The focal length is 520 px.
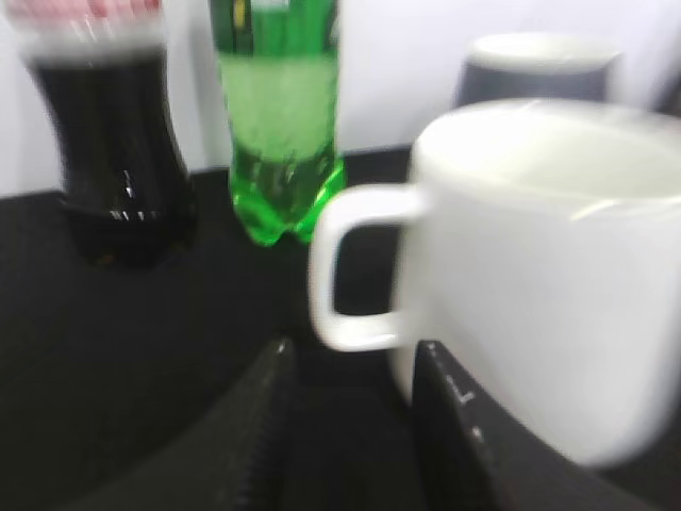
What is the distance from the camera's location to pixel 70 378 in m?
0.19

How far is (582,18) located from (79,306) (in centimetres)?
40.7

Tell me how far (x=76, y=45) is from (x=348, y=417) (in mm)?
176

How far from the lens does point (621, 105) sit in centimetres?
46.5

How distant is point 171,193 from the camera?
259 mm

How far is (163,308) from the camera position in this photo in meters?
0.23

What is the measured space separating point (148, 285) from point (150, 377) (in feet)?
0.20

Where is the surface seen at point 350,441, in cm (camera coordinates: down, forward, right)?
(6.5, 16.9, 0.3)

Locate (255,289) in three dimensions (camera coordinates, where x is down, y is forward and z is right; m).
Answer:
(0.024, 0.241, -0.039)

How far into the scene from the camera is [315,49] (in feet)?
0.77

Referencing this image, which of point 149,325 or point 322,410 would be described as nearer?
point 322,410

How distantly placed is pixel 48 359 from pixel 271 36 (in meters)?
0.16

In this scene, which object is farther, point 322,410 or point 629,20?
point 629,20

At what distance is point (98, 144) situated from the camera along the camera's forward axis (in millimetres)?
229

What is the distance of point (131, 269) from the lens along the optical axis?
0.837 ft

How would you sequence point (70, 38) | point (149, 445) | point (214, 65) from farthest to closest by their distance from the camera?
1. point (214, 65)
2. point (70, 38)
3. point (149, 445)

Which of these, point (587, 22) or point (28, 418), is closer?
point (28, 418)

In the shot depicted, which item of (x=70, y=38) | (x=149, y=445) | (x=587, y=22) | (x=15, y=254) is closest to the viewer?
(x=149, y=445)

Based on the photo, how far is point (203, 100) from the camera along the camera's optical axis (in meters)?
0.34

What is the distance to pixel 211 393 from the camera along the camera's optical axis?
18.7cm

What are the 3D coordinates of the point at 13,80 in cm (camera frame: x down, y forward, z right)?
(-8.9, 30.0, -18.6)

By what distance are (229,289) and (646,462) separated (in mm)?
171

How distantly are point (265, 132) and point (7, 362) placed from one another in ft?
0.47
